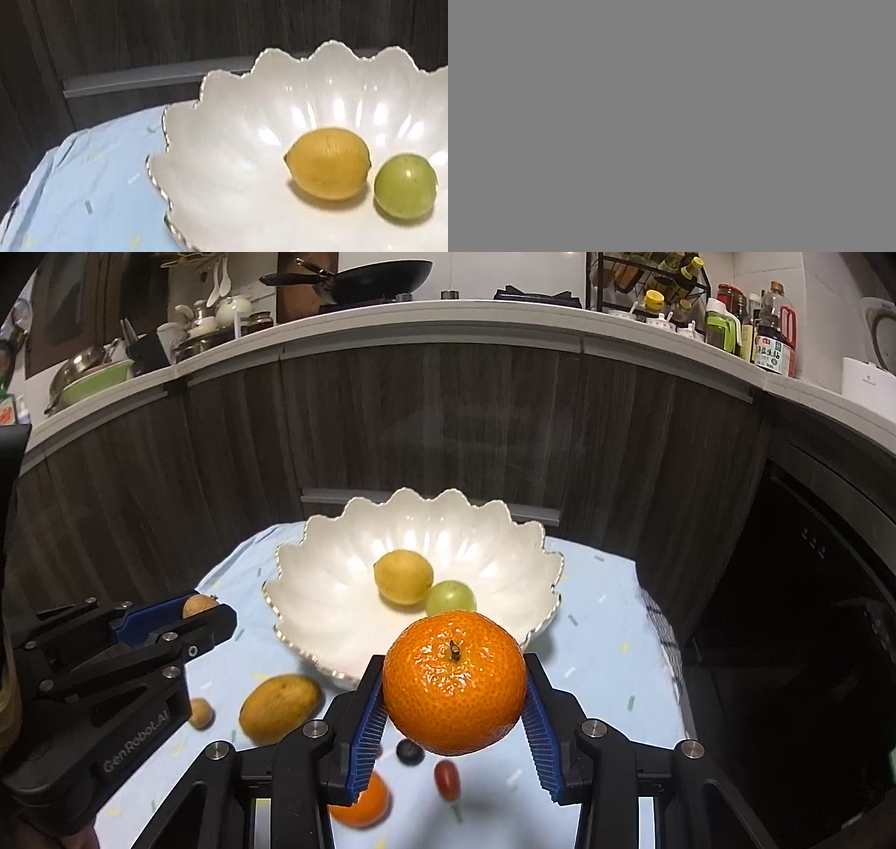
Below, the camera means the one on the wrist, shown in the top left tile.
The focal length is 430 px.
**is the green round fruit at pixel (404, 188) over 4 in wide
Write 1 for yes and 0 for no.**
0

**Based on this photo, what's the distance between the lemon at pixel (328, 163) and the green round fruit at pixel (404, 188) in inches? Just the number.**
2.3

